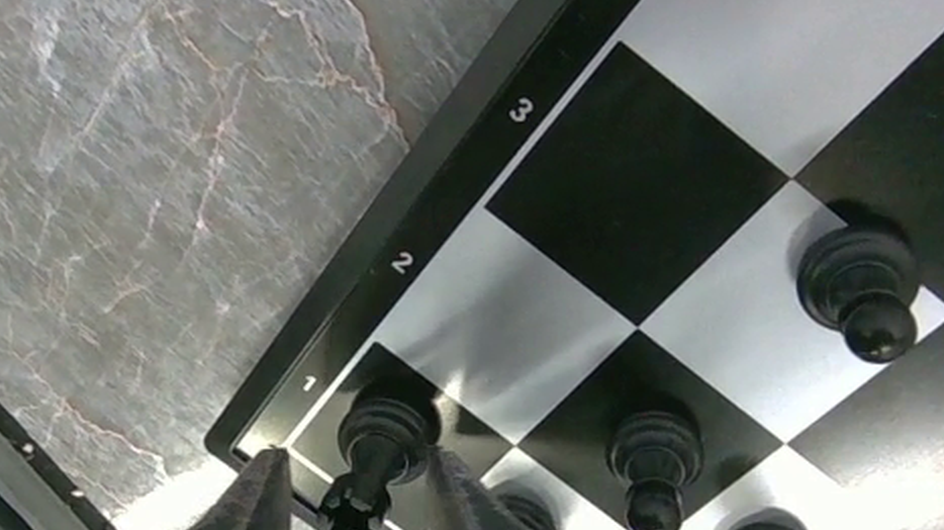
Question: Splitting the photo into two halves along a vertical line through the gripper, is the black pawn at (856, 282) found in the right or left part?
Answer: Right.

Question: Suppose a half-photo thumbnail must exclude the black pawn. Which half, right or left, should it show?
Answer: Left.

